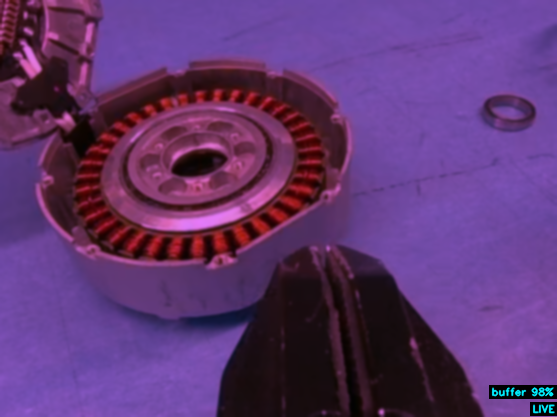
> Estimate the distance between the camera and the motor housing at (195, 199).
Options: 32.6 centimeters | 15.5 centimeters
15.5 centimeters
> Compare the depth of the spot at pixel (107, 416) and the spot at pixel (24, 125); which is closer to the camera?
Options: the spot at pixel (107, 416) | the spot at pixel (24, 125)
the spot at pixel (107, 416)
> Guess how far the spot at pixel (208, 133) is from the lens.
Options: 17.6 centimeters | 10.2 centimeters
17.6 centimeters
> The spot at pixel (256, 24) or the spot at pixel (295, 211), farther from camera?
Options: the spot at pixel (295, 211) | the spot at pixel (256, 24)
the spot at pixel (256, 24)
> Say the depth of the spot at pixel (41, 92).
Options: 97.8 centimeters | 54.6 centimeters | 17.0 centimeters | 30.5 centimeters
17.0 centimeters
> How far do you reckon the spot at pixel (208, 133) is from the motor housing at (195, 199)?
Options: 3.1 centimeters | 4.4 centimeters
3.1 centimeters
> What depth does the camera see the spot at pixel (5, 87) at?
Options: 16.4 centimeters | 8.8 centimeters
16.4 centimeters
